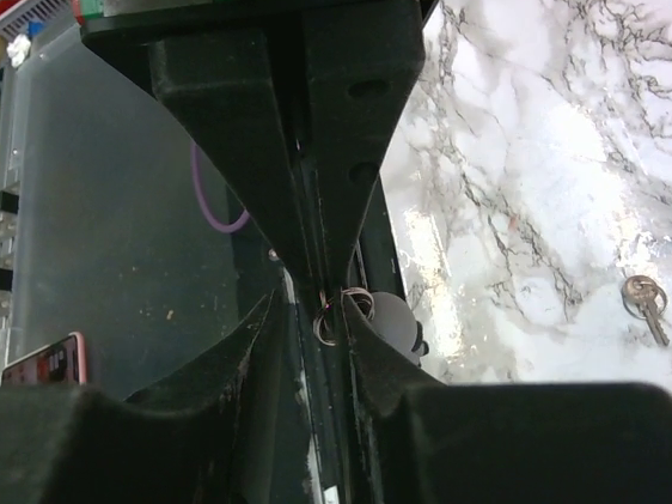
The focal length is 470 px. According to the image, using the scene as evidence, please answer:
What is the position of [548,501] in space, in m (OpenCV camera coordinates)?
(0.013, 0.016, 0.030)

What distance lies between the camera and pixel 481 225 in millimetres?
352

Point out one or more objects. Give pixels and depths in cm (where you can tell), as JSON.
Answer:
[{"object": "plain silver key", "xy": [645, 305], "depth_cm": 29.0}, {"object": "ring", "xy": [330, 316]}]

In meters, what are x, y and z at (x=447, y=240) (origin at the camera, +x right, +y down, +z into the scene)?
(0.086, -0.009, 0.362)

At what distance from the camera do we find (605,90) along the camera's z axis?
0.33m

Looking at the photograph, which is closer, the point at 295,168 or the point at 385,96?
the point at 385,96

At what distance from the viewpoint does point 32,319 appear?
1.954 ft

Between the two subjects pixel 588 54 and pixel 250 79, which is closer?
pixel 250 79

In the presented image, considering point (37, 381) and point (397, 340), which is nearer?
point (397, 340)

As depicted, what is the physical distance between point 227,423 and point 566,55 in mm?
378

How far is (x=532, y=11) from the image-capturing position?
0.37 metres

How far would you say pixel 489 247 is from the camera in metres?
0.35

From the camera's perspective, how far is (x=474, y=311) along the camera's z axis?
0.34 m

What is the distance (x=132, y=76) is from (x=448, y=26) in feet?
1.22

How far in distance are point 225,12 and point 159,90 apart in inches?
0.68

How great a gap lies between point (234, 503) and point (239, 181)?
0.227 feet

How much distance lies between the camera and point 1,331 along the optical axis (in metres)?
0.62

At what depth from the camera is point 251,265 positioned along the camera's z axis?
443 mm
